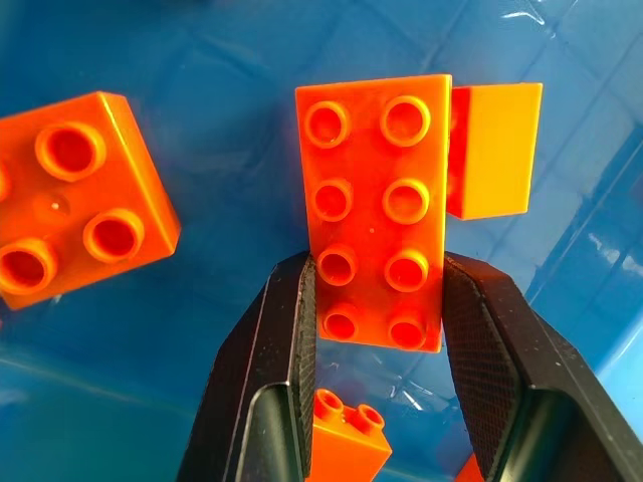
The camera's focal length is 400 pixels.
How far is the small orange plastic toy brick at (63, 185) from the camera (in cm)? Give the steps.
Real size ~ 3.2 cm
Opposite edges: (37, 109), (97, 280)
Size in pixels = sqrt((97 - 37)**2 + (280 - 109)**2) = 181 px
Distance = focal length * real size / size in pixels = 400 * 3.2 / 181 = 7.1 cm
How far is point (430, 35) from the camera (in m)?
0.095
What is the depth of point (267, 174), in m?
0.096
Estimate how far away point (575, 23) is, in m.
0.104
